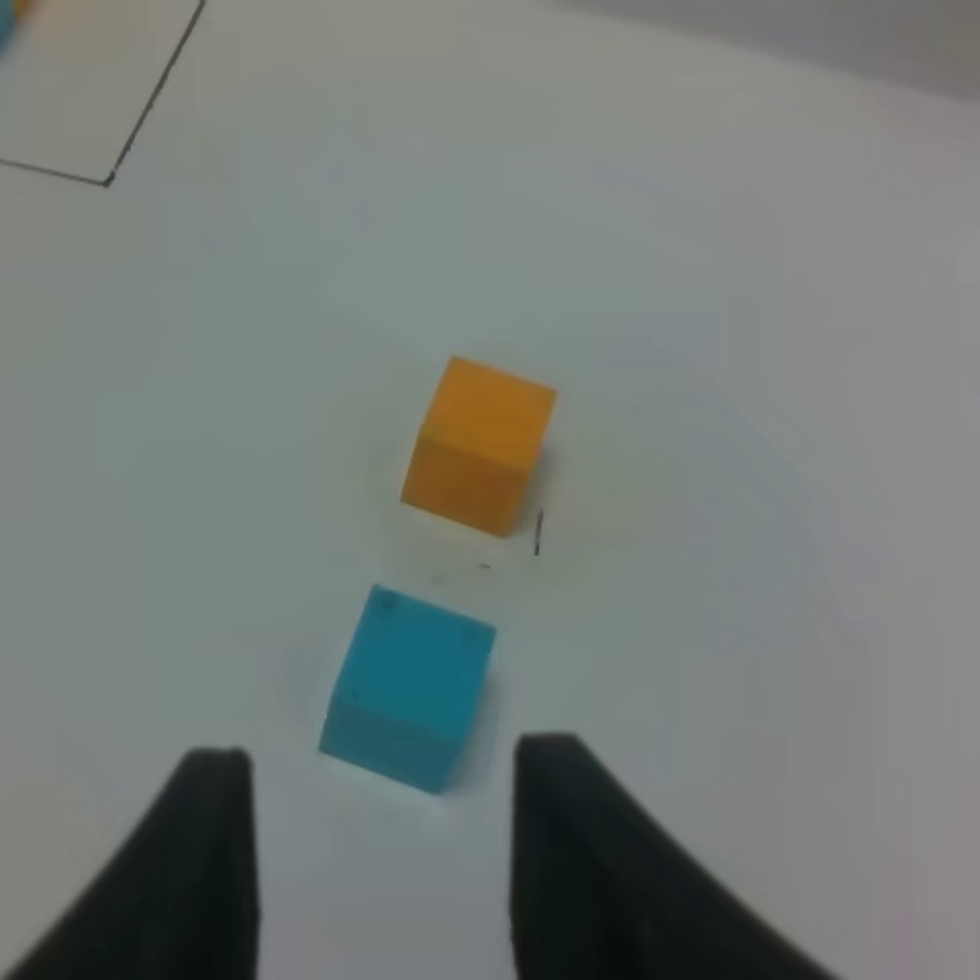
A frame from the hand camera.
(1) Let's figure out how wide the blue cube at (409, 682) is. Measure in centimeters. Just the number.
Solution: 4.2
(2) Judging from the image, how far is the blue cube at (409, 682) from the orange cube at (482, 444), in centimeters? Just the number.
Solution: 9.6
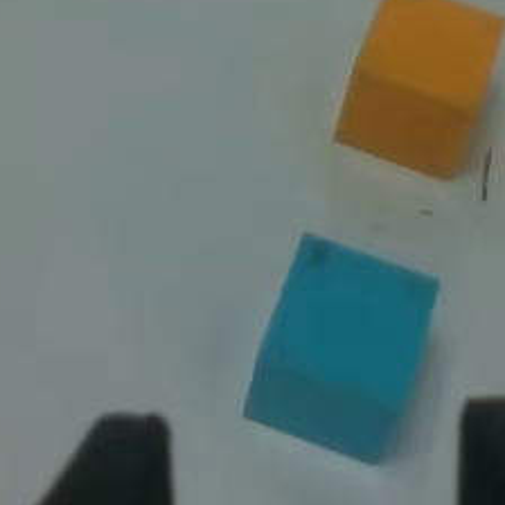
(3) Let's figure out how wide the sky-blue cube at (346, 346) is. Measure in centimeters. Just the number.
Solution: 4.1
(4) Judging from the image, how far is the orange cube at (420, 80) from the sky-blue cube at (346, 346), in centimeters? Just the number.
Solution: 9.6
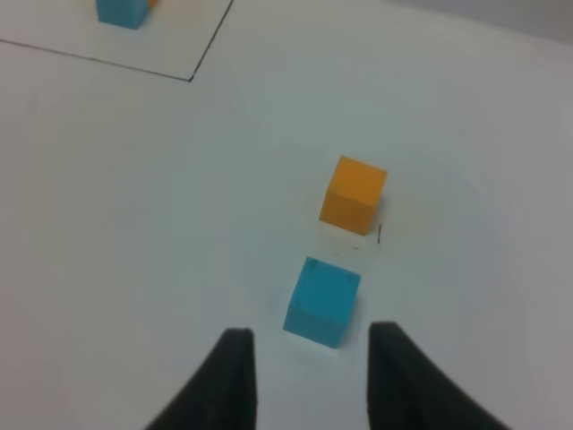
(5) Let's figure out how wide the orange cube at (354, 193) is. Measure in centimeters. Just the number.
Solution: 4.0
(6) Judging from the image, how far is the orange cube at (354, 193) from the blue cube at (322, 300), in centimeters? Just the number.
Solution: 9.7
